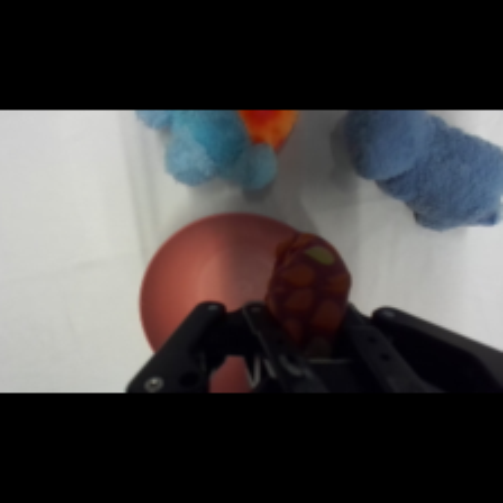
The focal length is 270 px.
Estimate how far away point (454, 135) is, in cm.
22.1
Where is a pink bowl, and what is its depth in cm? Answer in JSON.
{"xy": [207, 275], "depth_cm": 29.3}
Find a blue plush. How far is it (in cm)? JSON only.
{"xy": [432, 162], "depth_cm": 22.2}
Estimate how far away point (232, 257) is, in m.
0.29
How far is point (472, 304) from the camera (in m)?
0.29
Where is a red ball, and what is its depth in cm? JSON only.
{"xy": [308, 290], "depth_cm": 10.8}
